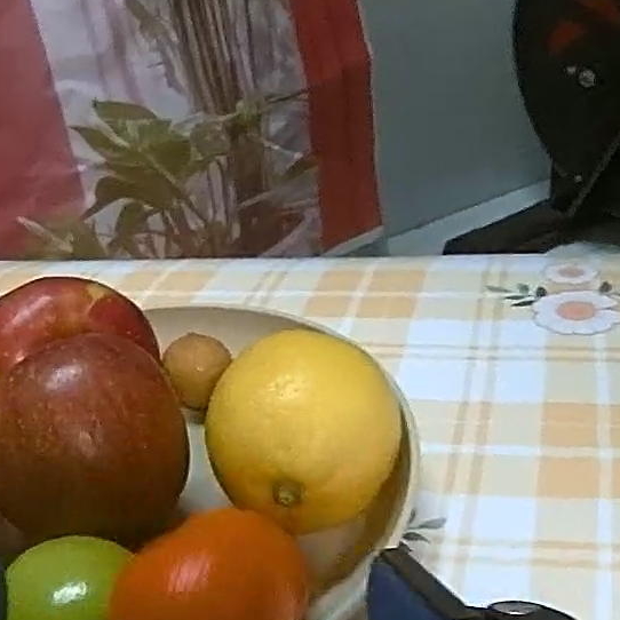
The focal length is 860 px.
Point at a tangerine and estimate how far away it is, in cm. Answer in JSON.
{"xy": [211, 602], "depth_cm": 17.9}
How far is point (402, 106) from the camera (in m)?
1.369
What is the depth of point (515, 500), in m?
0.247
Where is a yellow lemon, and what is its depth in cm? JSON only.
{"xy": [305, 426], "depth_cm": 22.4}
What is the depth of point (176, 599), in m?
0.180
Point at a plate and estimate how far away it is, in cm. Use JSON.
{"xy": [343, 549], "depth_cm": 23.4}
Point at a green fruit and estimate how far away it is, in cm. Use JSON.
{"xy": [57, 591], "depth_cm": 19.7}
